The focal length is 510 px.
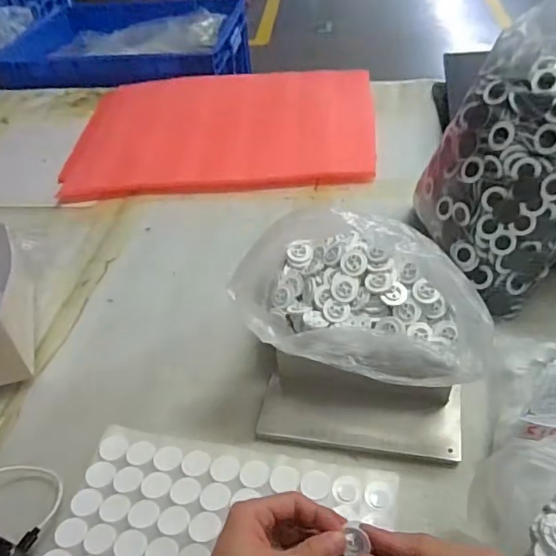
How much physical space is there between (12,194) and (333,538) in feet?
2.685

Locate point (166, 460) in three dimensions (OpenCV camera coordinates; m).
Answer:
(-0.105, 0.173, 0.462)

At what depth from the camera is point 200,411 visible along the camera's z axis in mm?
523

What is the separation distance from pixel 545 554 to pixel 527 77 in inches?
17.71

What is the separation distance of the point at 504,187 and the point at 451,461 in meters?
0.288

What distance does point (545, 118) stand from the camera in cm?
51.9

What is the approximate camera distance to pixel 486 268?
0.587m

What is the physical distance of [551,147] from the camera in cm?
51.8

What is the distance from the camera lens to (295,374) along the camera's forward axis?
0.538 metres

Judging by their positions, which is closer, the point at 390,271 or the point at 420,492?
the point at 420,492

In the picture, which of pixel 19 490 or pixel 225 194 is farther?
pixel 225 194

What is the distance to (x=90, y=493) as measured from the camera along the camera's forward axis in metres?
0.439

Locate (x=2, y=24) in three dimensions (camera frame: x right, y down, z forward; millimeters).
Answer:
(-640, -573, 1317)

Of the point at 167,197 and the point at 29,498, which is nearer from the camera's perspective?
the point at 29,498

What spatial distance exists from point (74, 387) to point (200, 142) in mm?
530

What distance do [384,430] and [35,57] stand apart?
1165mm

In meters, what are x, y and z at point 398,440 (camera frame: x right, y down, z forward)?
(0.118, 0.161, 0.481)

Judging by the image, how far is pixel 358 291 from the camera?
20.20 inches

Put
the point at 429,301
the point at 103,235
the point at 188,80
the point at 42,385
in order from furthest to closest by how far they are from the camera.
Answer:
1. the point at 188,80
2. the point at 103,235
3. the point at 42,385
4. the point at 429,301

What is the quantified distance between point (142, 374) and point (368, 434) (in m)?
0.267

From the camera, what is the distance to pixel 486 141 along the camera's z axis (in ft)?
1.836

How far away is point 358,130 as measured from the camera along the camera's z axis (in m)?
0.914

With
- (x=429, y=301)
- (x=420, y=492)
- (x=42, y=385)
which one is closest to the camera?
(x=420, y=492)
